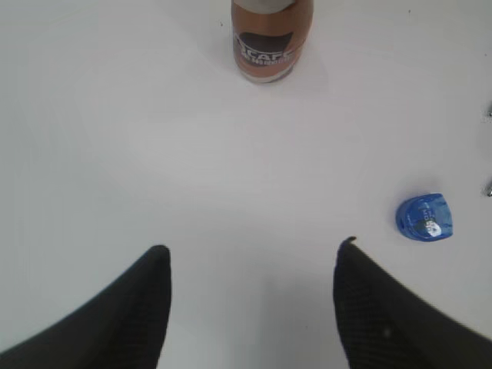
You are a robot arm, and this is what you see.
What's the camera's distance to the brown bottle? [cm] 24.2cm
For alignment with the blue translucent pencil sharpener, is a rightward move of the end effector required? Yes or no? Yes
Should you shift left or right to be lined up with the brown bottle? Right
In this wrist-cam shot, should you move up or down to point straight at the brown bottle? Up
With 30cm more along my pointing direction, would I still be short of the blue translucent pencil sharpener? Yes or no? No
